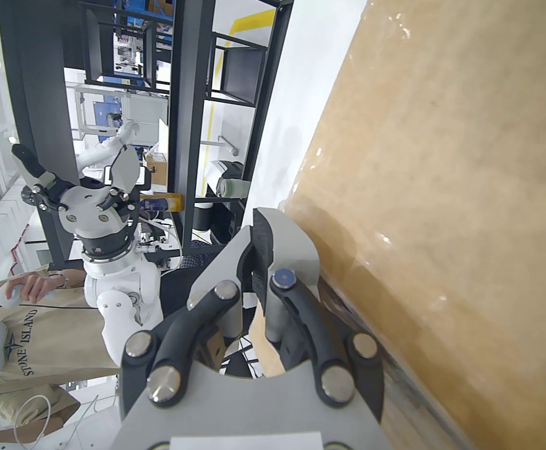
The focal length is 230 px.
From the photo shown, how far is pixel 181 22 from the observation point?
23.03 inches

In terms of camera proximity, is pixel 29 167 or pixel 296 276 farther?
pixel 29 167

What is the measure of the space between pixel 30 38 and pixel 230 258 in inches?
24.03

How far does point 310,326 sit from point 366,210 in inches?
1.81

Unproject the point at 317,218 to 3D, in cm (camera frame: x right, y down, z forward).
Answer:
(2.0, -0.2, 10.9)

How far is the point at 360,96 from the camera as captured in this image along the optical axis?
0.295 feet

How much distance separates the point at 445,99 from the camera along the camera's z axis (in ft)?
0.205

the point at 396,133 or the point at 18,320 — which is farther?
the point at 18,320

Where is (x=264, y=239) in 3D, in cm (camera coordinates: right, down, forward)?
(-0.4, 0.7, 10.4)

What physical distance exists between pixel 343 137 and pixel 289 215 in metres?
0.046

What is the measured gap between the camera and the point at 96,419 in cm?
41.4

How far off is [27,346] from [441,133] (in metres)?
1.201

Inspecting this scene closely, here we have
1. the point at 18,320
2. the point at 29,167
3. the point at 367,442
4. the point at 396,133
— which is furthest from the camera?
the point at 18,320

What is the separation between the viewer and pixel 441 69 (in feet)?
0.204

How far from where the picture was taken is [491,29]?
0.167ft

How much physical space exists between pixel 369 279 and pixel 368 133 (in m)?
0.055

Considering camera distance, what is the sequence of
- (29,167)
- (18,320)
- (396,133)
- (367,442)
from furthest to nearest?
1. (18,320)
2. (29,167)
3. (396,133)
4. (367,442)

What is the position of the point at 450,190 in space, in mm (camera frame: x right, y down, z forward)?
(49, -9, 64)

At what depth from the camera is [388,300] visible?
84 mm

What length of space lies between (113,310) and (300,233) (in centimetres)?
35.9

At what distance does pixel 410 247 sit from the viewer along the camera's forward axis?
0.248 ft

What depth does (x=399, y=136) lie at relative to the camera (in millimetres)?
78

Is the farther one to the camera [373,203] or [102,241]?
[102,241]
